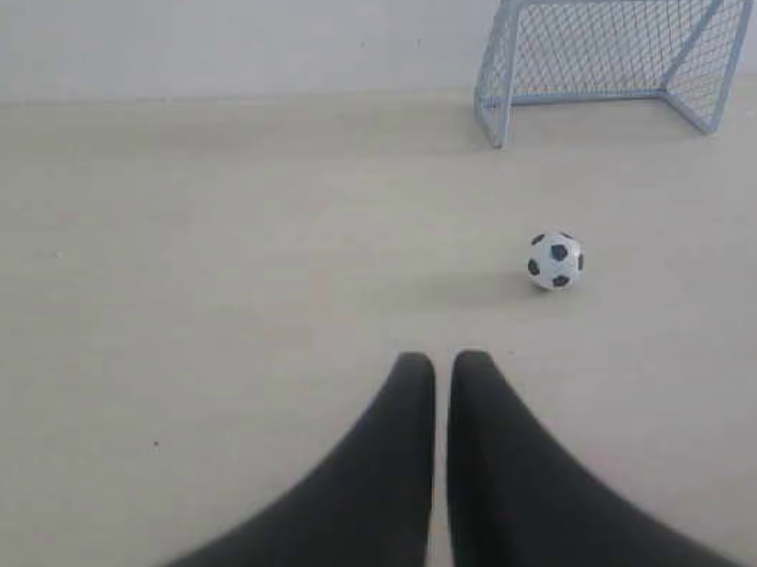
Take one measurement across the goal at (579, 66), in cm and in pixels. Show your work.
True size ≈ 21.6 cm
Edges: (480, 68), (738, 63)
Size in pixels = √((738 − 480)² + (68 − 63)²) = 258 px
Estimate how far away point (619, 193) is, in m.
0.53
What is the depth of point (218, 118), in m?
0.62
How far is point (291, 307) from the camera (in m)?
0.41
